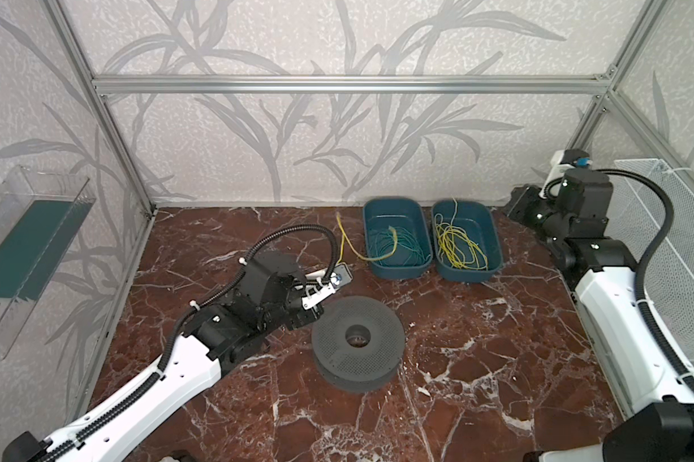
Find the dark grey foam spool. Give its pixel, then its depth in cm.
(370, 367), 85.3 cm
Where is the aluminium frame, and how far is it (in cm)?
(102, 86), 96.0 cm
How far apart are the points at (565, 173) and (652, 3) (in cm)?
53.3
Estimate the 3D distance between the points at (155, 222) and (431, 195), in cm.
82.1
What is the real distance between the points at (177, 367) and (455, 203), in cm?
89.6
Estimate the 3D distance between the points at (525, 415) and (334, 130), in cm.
79.4
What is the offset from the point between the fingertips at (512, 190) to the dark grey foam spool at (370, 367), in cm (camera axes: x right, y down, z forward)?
-26.9, 35.8, 4.9
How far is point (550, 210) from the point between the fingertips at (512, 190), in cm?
14.7
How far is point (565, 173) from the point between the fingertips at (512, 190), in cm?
20.0
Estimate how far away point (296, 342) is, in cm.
96.0
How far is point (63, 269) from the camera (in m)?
0.901
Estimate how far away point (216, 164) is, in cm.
117.4
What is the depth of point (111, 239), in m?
1.099
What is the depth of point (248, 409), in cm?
86.4
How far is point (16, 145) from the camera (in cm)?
76.8
